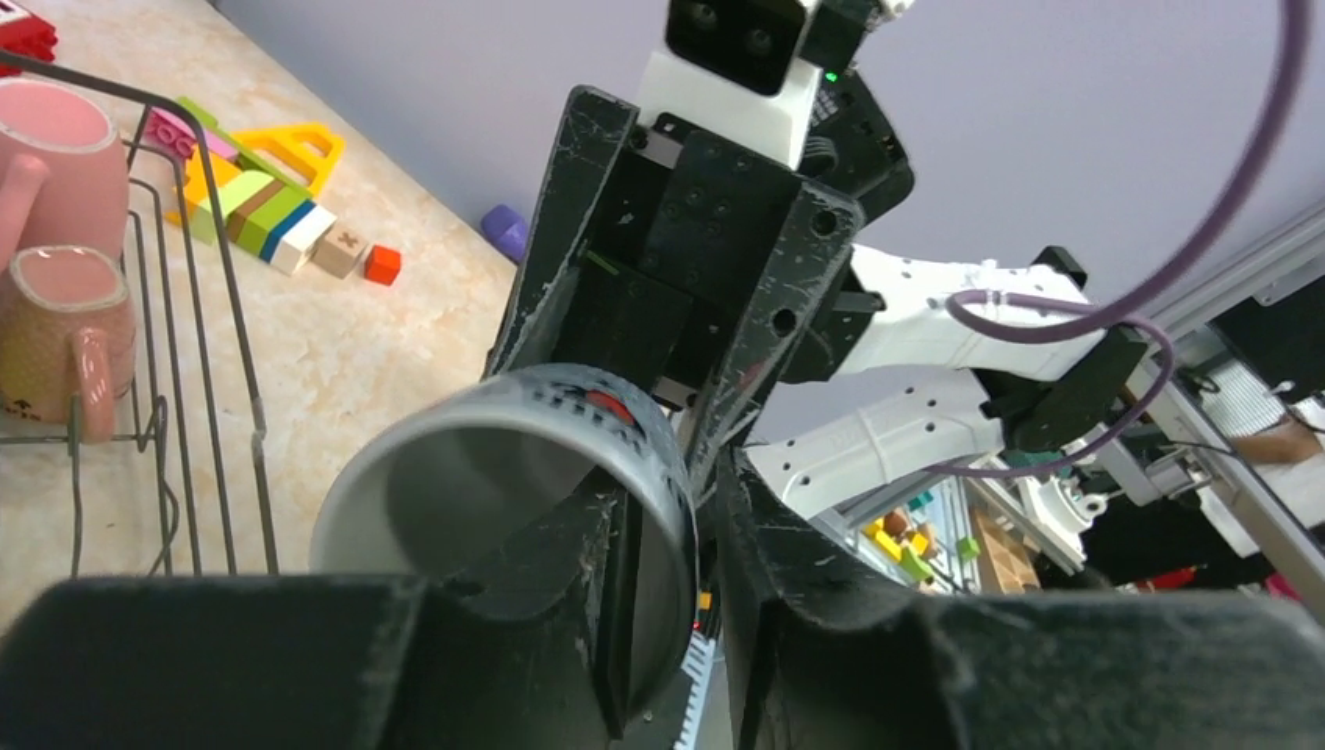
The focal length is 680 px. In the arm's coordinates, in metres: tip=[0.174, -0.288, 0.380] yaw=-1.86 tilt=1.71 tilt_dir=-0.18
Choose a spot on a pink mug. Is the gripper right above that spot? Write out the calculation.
Pink mug: at (66, 305)
Where the gripper would land: (673, 462)
Offset right in the image: about -0.199 m
Offset up in the image: about 0.175 m
Image right, in the arm's axes = (cos(yaw), sin(yaw)) = (cos(-1.86), sin(-1.86)) = (-0.285, -0.958)
Image up, in the arm's axes = (-sin(yaw), cos(yaw)) = (0.958, -0.285)
Move = offset right * image right + offset up * image up = -0.199 * (-0.285, -0.958) + 0.175 * (0.958, -0.285) = (0.224, 0.141) m
New position = tip + move = (0.174, -0.288) + (0.224, 0.141) = (0.398, -0.147) m
Distance to move = sqrt(0.224^2 + 0.141^2) = 0.265 m
Lined up (within 0.02 m)? 0.265 >= 0.02, so no
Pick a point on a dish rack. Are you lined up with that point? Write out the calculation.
Dish rack: at (182, 460)
Where the gripper would land: (673, 462)
Offset right in the image: about -0.133 m
Offset up in the image: about 0.193 m
Image right, in the arm's axes = (cos(yaw), sin(yaw)) = (cos(-1.86), sin(-1.86)) = (-0.285, -0.958)
Image up, in the arm's axes = (-sin(yaw), cos(yaw)) = (0.958, -0.285)
Move = offset right * image right + offset up * image up = -0.133 * (-0.285, -0.958) + 0.193 * (0.958, -0.285) = (0.223, 0.072) m
New position = tip + move = (0.174, -0.288) + (0.223, 0.072) = (0.397, -0.216) m
Distance to move = sqrt(0.223^2 + 0.072^2) = 0.234 m
Lined up (within 0.02 m)? 0.234 >= 0.02, so no
